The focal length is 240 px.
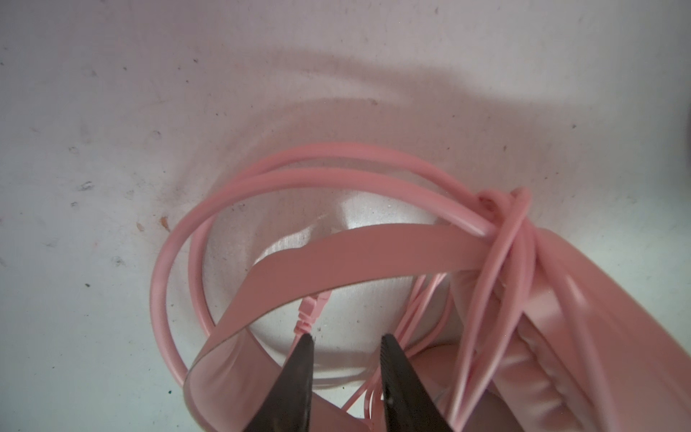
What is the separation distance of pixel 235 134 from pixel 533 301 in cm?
12.5

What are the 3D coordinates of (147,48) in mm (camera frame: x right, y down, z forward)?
(-78, -60, 94)

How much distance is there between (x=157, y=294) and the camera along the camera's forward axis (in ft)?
0.36

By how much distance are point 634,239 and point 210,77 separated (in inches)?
9.93

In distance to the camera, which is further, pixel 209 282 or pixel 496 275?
pixel 209 282

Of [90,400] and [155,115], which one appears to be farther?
[90,400]

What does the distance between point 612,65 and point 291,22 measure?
145mm

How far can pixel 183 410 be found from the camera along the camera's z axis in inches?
6.97

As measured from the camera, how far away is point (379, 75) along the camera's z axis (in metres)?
0.10

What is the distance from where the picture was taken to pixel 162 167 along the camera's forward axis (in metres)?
0.11

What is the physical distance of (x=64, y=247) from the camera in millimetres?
122

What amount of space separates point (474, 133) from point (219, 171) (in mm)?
123

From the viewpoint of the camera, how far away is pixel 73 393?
0.526 ft

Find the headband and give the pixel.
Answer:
(373, 247)

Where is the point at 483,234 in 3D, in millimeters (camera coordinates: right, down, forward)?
(42, 6, 75)

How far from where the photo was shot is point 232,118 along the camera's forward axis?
4.16 inches

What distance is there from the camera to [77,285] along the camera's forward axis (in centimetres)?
13.0

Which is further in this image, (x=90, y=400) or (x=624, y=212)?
(x=90, y=400)
